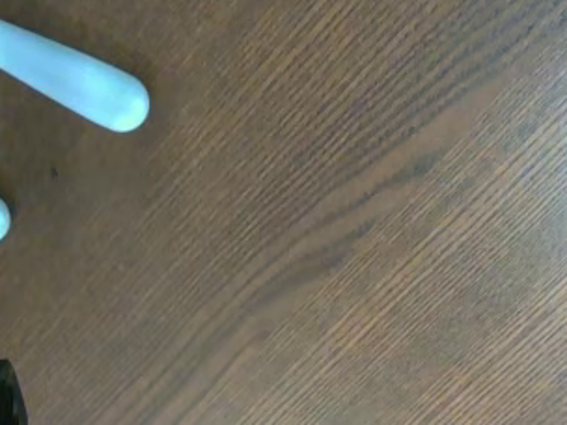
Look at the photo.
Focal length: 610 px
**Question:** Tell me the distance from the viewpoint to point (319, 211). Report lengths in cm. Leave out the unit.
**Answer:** 23.5

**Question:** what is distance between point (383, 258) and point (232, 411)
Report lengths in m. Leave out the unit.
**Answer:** 0.092

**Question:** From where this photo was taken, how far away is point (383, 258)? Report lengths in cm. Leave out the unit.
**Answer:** 23.7

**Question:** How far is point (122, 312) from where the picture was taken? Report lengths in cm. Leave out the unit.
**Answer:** 25.6

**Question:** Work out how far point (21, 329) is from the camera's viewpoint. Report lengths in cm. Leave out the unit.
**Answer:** 26.3

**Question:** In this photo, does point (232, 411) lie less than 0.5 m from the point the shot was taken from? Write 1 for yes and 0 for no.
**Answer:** 1

